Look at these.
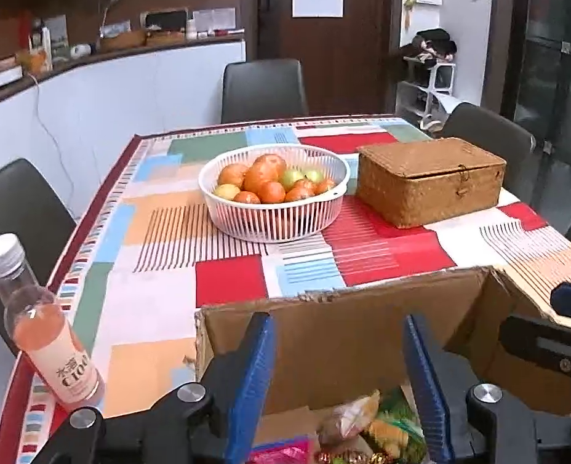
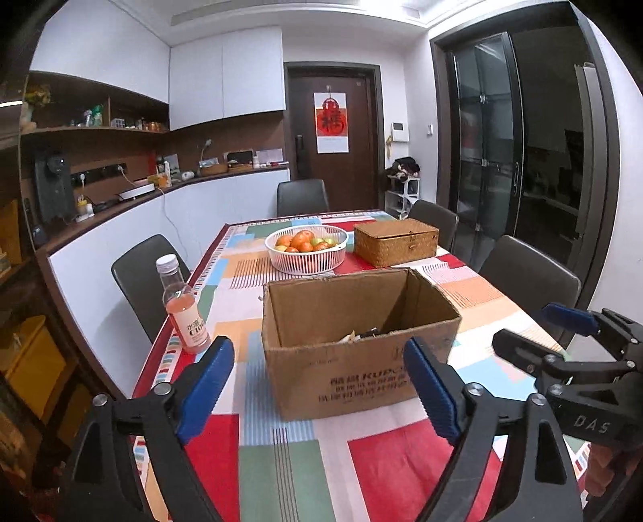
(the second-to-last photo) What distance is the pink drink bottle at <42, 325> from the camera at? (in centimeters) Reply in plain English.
The camera is 28.6 cm from the pink drink bottle at <42, 325>.
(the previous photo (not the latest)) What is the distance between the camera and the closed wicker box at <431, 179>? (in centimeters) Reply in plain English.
Approximately 57.0 cm.
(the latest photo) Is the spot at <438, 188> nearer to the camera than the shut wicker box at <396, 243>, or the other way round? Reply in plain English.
The shut wicker box at <396, 243>, I think.
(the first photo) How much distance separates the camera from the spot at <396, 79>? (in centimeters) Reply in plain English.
It's roughly 226.6 cm from the lens.
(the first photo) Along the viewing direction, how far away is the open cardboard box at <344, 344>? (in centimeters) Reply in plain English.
It's roughly 28.8 cm from the lens.
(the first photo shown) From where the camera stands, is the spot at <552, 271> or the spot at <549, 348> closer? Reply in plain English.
Closer: the spot at <549, 348>
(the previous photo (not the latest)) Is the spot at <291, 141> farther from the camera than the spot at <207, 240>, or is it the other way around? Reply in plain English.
Looks like the spot at <291, 141>.
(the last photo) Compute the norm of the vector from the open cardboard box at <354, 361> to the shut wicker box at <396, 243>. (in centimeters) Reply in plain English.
That's roughly 51.5 cm.
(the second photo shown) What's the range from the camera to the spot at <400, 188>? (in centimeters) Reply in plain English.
That's 225.9 cm.
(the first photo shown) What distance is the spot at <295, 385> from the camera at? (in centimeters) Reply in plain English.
30.7 cm, roughly.
